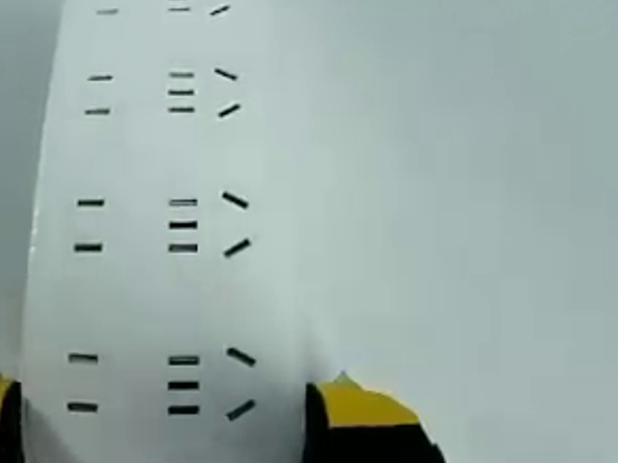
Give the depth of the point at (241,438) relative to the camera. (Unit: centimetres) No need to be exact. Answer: 10
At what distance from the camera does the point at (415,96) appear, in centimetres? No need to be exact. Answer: 15
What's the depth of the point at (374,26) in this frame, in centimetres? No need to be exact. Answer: 16
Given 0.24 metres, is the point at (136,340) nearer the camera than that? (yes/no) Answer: Yes
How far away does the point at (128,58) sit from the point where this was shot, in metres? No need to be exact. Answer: 0.12
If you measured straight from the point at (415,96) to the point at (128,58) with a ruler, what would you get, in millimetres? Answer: 100
